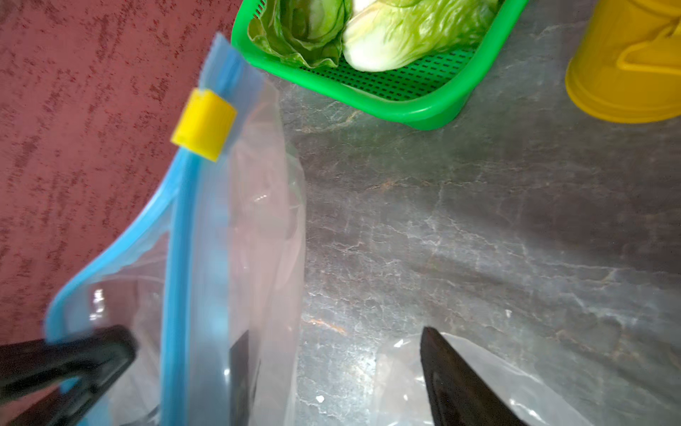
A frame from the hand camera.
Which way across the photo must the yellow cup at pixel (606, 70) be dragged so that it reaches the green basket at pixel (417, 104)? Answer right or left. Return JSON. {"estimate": "left"}
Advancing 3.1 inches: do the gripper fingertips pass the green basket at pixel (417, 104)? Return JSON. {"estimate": false}
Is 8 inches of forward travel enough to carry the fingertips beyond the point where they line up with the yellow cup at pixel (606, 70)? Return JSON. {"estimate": true}
